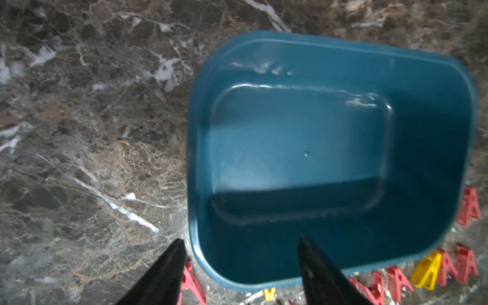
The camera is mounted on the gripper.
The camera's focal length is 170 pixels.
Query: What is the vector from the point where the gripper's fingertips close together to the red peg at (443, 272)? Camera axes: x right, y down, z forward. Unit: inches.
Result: (12.1, 5.0, 6.4)
